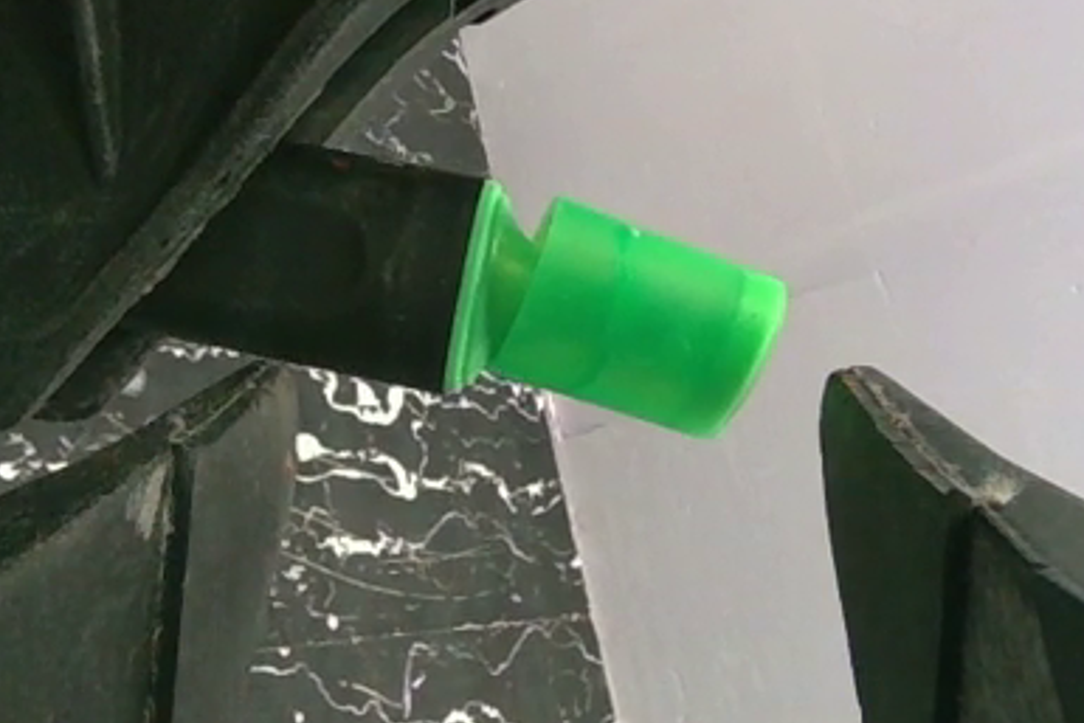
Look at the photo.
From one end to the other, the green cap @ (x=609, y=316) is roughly 37 millimeters.
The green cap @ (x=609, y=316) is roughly 22 millimeters across.
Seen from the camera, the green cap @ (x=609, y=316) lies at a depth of 144 millimeters.
